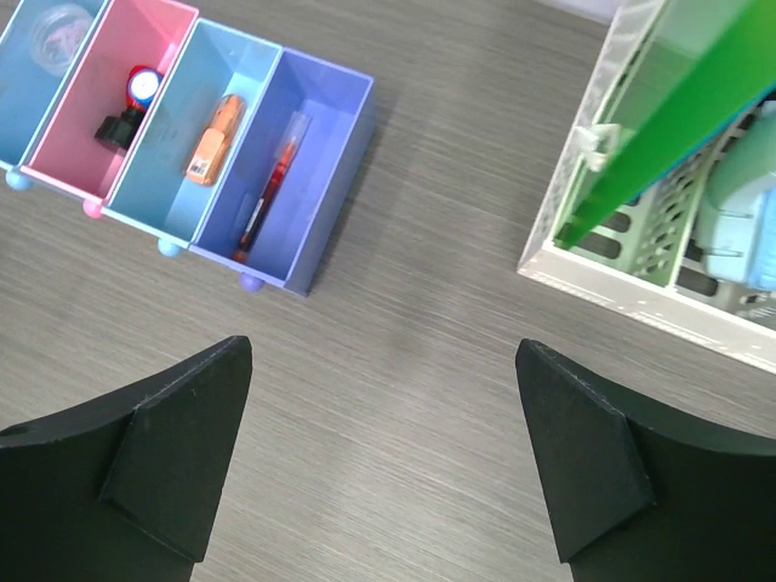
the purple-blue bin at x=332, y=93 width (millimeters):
88
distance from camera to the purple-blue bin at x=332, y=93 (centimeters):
38.8
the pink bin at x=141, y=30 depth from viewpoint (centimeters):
40.0
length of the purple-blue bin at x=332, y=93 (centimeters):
17.8
